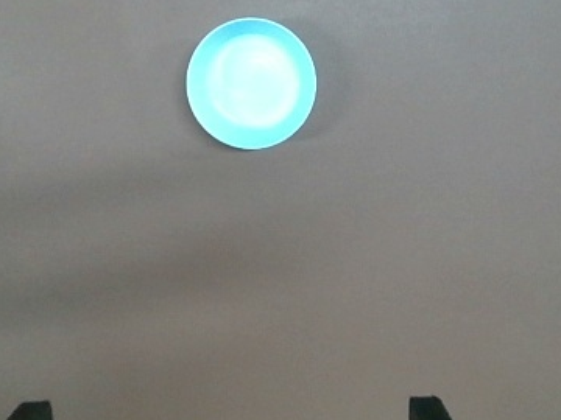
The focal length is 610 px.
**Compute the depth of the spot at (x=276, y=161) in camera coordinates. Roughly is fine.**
approximately 611 mm

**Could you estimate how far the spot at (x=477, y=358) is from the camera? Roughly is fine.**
approximately 661 mm

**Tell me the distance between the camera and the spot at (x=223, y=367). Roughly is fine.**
approximately 667 mm

